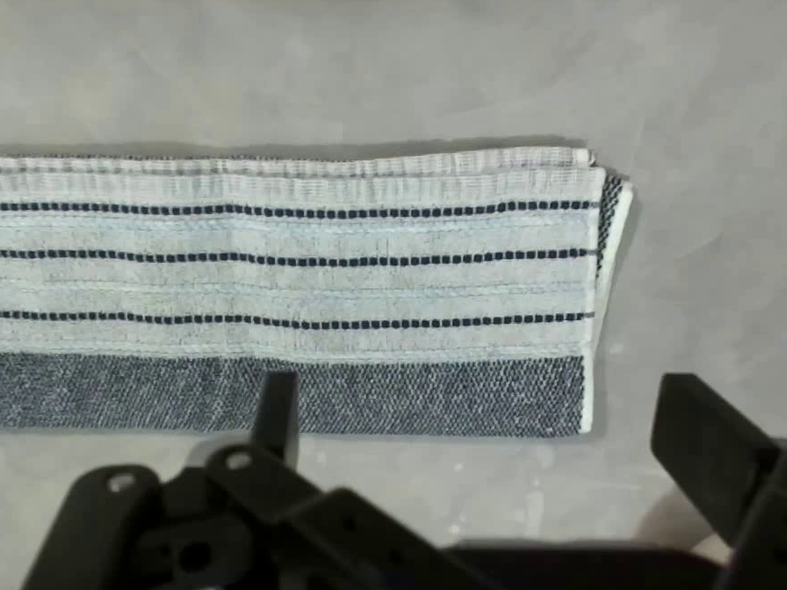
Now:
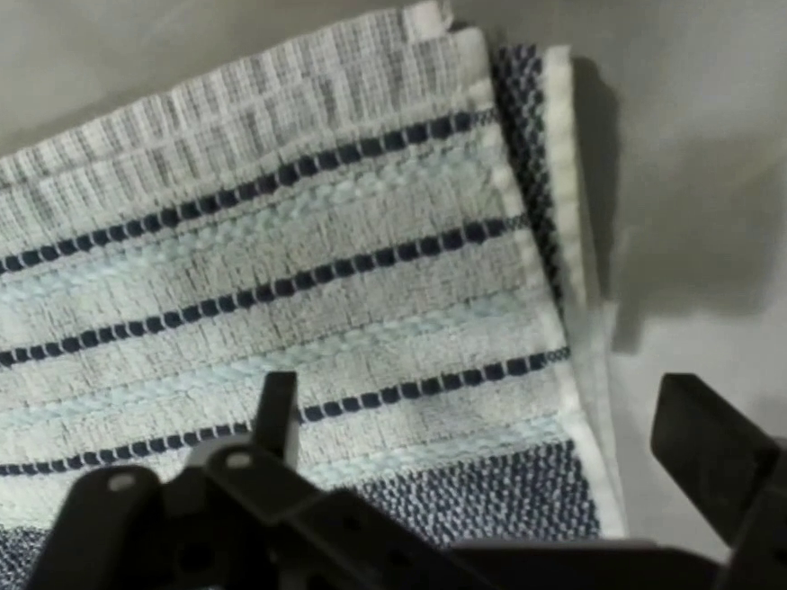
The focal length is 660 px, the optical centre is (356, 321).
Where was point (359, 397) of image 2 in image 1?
[492, 318]
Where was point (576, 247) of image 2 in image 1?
[609, 268]
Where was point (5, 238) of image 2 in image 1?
[344, 201]
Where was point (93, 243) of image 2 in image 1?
[388, 214]
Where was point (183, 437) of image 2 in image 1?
[391, 322]
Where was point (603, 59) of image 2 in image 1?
[642, 190]
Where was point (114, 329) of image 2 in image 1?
[379, 259]
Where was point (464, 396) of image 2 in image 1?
[542, 326]
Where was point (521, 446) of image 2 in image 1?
[560, 355]
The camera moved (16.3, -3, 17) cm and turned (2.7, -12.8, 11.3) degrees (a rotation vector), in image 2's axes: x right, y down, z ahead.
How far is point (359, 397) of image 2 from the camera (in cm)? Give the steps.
Same point in image 1: (492, 318)
Lens distortion: small
With the camera's turn undone = (492, 318) rotated by (-2.7, 12.8, -11.3) degrees = (655, 306)
Parallax in x = 655 - 359 = 296 px
Pixels from centre = 655 - 356 = 299 px
Depth = (focal length × move right - pixels from centre × move ahead) / parallax = (660 × 16.3 - 299 × 17) / 296 = (10758 - 5083) / 296 = 5675 / 296 = 19.2 cm
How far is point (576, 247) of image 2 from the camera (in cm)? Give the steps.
Same point in image 1: (609, 268)
Lens distortion: small
With the camera's turn undone = (609, 268) rotated by (-2.7, 12.8, -11.3) degrees = (780, 225)
Parallax in x = 780 - 576 = 204 px
Pixels from centre = 780 - 356 = 424 px
Depth = (focal length × move right - pixels from centre × move ahead) / parallax = (660 × 16.3 - 424 × 17) / 204 = (10758 - 7208) / 204 = 3550 / 204 = 17.4 cm
